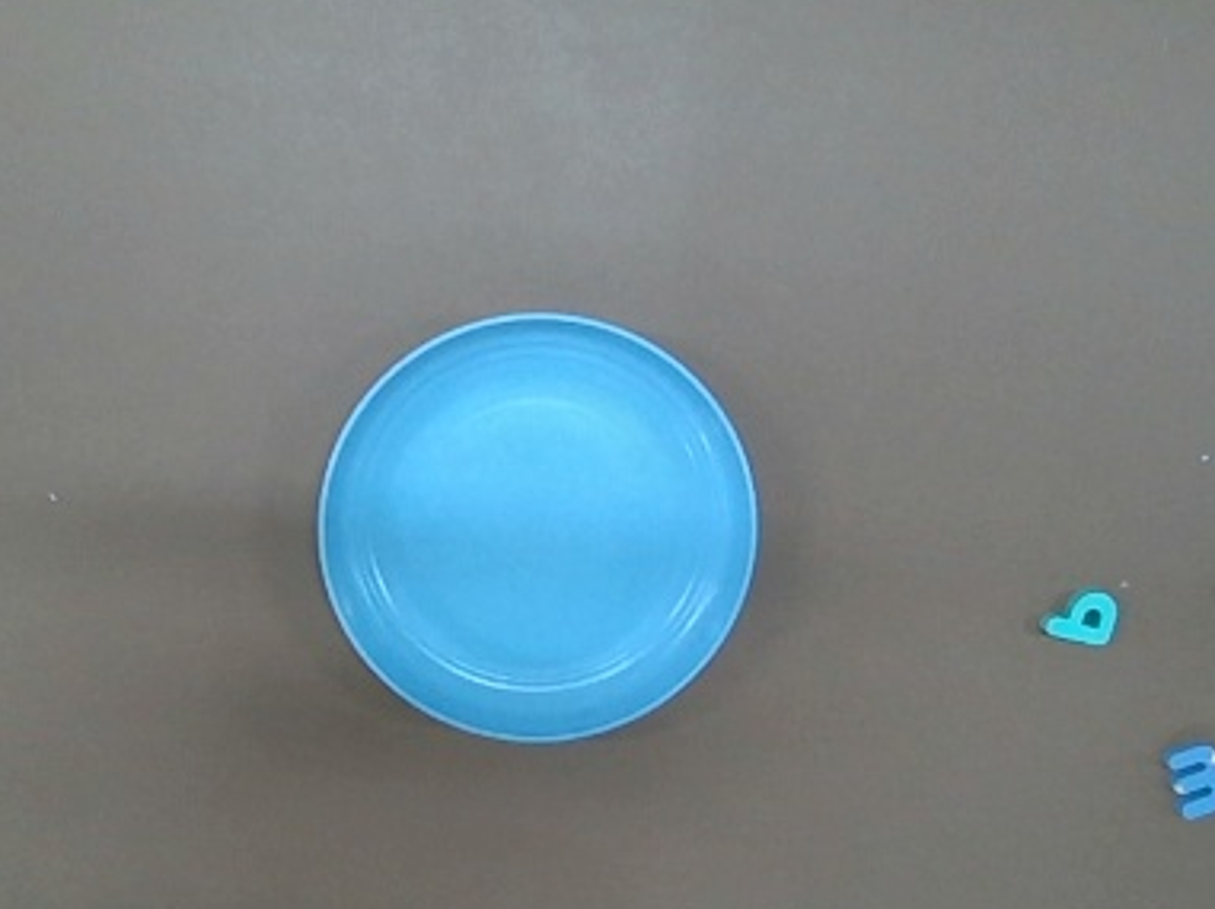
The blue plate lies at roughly fifty-seven centimetres from the camera.
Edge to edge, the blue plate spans twenty centimetres.
